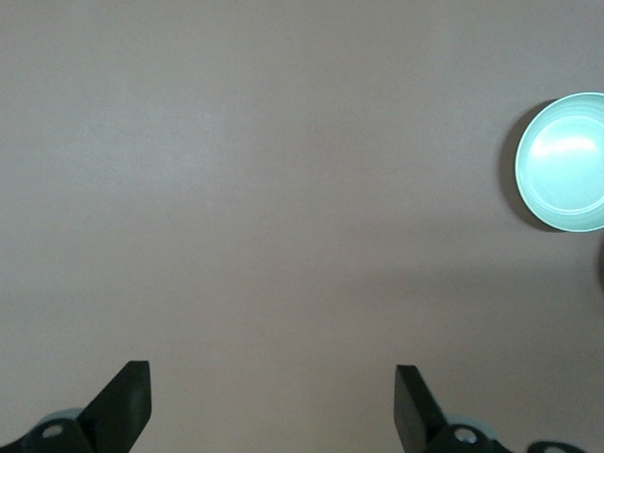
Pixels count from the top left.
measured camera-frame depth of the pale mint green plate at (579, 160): 610 millimetres
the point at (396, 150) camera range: 616 millimetres
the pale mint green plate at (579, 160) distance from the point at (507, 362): 325 millimetres
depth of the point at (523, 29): 598 millimetres
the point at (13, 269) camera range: 632 millimetres
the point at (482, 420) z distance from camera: 662 millimetres
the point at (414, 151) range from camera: 616 millimetres
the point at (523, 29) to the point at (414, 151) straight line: 232 millimetres
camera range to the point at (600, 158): 609 millimetres
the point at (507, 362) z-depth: 652 millimetres
